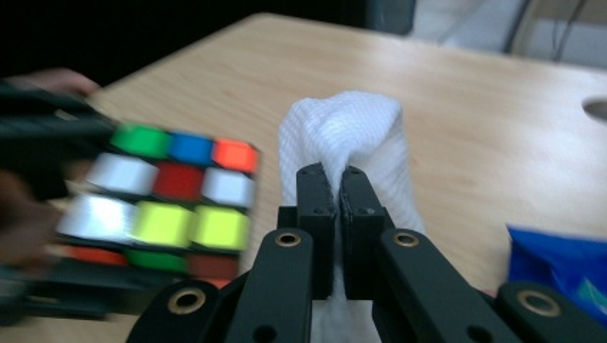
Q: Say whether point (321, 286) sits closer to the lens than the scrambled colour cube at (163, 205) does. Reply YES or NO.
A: YES
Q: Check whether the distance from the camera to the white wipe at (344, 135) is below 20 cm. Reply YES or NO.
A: YES
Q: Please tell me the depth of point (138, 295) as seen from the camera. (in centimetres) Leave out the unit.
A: 9.8
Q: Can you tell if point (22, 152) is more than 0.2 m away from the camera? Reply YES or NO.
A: NO
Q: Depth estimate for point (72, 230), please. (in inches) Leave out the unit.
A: 3.7
